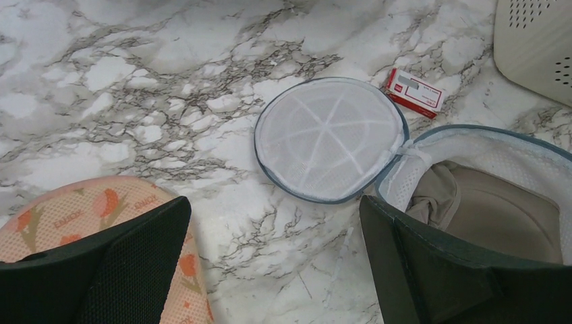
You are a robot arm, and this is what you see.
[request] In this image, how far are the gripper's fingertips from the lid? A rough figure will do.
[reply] 178 mm
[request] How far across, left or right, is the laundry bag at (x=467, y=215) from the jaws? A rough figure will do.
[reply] 186 mm to the right
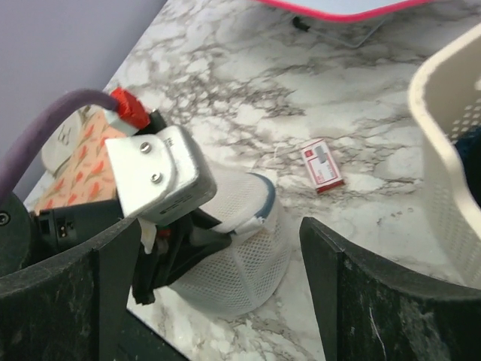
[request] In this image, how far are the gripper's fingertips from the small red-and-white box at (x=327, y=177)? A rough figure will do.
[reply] 298 mm
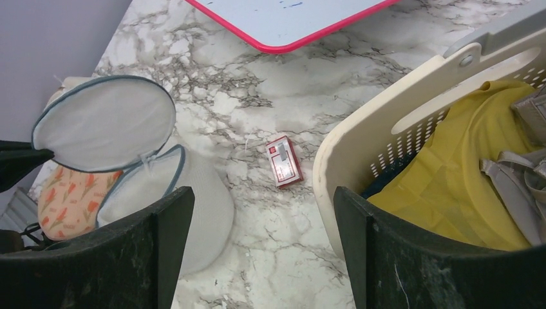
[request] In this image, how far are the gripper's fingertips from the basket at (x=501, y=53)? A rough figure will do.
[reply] 189 mm
